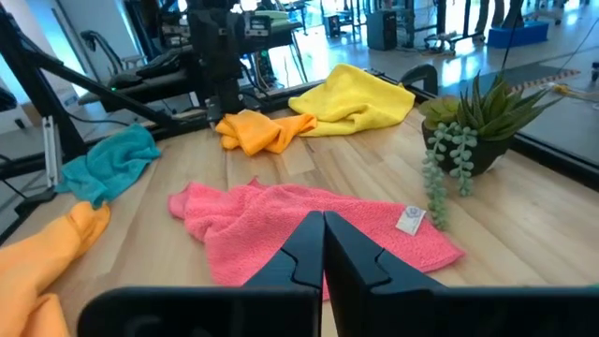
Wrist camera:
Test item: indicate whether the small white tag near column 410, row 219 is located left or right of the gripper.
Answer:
right
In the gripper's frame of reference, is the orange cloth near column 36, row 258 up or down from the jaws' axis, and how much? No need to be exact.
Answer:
16 cm down
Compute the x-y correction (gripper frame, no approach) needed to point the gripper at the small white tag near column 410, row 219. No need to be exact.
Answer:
11 cm right; 11 cm down
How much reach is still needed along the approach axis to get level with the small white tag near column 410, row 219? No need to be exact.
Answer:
19 cm
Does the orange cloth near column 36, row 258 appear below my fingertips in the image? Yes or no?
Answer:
yes
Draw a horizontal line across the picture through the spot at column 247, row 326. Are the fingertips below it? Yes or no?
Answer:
no
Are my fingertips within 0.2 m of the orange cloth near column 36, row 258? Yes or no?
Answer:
no
